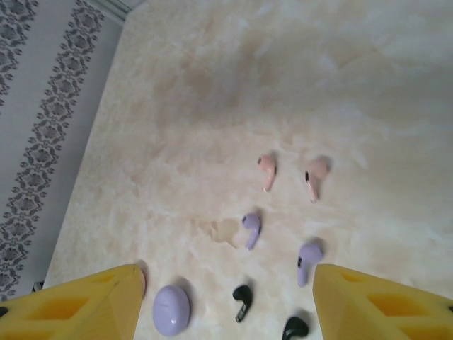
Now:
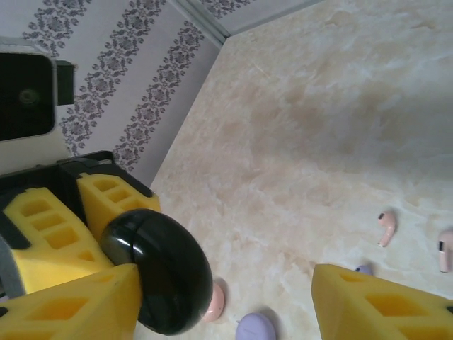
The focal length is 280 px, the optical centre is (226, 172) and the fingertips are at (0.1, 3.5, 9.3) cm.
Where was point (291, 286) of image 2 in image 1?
[199, 250]
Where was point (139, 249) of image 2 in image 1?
out of view
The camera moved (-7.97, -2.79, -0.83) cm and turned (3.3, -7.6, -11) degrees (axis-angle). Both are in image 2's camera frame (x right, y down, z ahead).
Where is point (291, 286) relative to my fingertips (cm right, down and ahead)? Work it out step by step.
Match in image 1: (199, 250)
Lens distortion: small
Corrected for the turn = (199, 250) rotated by (-3.3, 7.6, 11) degrees = (220, 264)
Disparity in x = 220 - 291 = -71 px
Pixels from centre = 220 - 226 = -6 px
Depth = (focal length * move right - pixels from centre * move ahead) / disparity = (280 * (-7.97) - (-6) * (-0.83)) / (-71) = (-2231.6 - 4.98) / (-71) = -2236.58 / (-71) = 31.5 cm
Right of the camera ~ 7.4 cm
Down from the camera ~ 12.9 cm
Offset = (right, down, depth) - fingertips = (7.4, 12.9, 31.5) - (0.1, 3.5, 9.3) = (7.3, 9.4, 22.2) cm
If I closed now, would that point be between the fingertips? no
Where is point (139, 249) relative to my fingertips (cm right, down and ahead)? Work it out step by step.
Match in image 1: out of view, so can't triangulate
Depth by eye ~ 9.2 cm
Right of the camera = (x - centre x) * depth / focal length = (139 - 226) * 9.2 / 280 = -2.9 cm
Down from the camera = (y - centre y) * depth / focal length = (249 - 172) * 9.2 / 280 = 2.5 cm
Offset = (right, down, depth) - fingertips = (-2.9, 2.5, 9.2) - (0.1, 3.5, 9.3) = (-3.0, -1.0, -0.1) cm
If I closed now, would that point be between the fingertips? maybe
